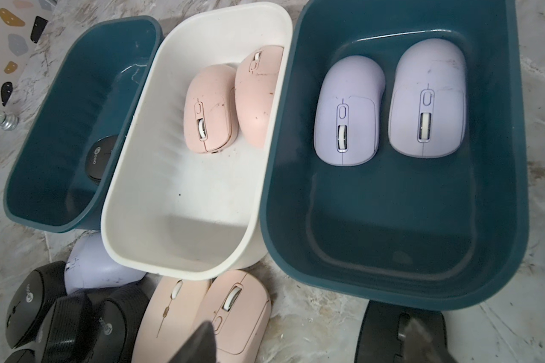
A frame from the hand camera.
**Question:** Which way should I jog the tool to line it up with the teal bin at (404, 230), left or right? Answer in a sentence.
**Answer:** The lateral correction needed for the teal bin at (404, 230) is to the right.

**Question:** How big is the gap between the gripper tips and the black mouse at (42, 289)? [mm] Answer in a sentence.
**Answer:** Distance from the claw tips to the black mouse at (42, 289) is estimated at 365 mm.

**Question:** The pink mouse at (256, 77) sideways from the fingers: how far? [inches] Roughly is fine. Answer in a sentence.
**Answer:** Taken left-right from the claw, the pink mouse at (256, 77) is located 2 in left.

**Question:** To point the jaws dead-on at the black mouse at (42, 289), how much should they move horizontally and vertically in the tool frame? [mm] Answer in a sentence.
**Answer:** The sideways and vertical offset from the gripper's axis to the black mouse at (42, 289) is 290 mm left and 153 mm down.

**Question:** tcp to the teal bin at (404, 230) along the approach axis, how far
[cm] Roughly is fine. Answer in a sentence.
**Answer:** The approach-axis offset between the TCP and the teal bin at (404, 230) is 12 cm.

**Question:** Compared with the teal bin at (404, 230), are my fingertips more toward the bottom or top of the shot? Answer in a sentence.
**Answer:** The fingertips are nearer the bottom of the shot than the teal bin at (404, 230).

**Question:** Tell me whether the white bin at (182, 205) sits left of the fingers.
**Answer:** yes

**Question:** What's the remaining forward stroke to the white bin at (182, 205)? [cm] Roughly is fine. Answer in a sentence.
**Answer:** Along the tool axis, the white bin at (182, 205) sits beyond the tool tip by 20 cm.

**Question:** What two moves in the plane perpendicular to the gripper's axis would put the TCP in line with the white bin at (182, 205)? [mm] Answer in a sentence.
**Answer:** Aligning the claw with the white bin at (182, 205) in the end effector's frame takes 144 mm left and 83 mm down.

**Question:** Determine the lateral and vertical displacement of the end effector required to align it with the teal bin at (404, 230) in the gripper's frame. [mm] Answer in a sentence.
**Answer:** To center the teal bin at (404, 230) on the tool axis, the gripper moves 73 mm right and 53 mm down.

